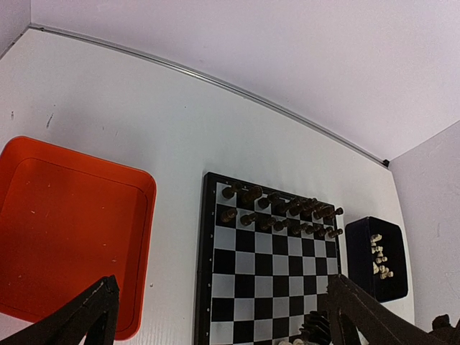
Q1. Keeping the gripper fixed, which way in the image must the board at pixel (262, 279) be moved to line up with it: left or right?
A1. left

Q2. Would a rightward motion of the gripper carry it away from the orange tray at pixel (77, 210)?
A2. yes

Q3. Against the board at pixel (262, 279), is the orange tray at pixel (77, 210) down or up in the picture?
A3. up

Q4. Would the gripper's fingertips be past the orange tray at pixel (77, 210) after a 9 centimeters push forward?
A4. no

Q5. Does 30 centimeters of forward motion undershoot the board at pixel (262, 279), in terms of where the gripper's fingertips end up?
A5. no

